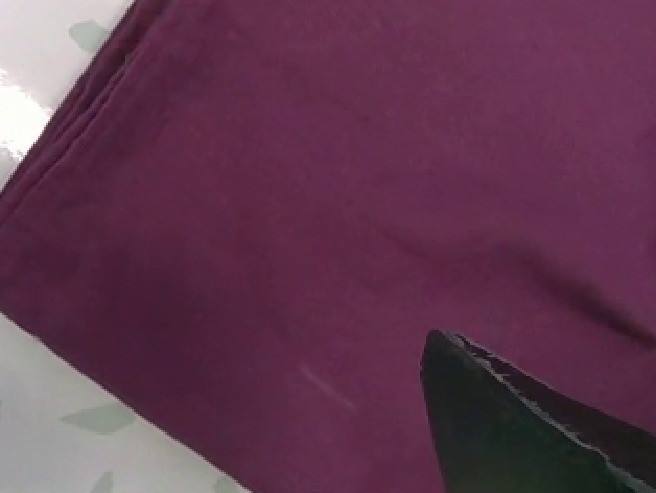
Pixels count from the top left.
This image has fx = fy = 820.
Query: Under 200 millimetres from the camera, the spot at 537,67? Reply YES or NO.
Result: NO.
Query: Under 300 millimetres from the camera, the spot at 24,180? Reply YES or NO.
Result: YES.
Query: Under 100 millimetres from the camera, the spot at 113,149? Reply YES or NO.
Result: NO.
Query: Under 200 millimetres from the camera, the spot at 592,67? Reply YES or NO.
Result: NO.
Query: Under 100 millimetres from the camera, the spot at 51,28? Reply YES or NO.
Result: NO.
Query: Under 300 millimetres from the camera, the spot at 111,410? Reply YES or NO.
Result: YES.
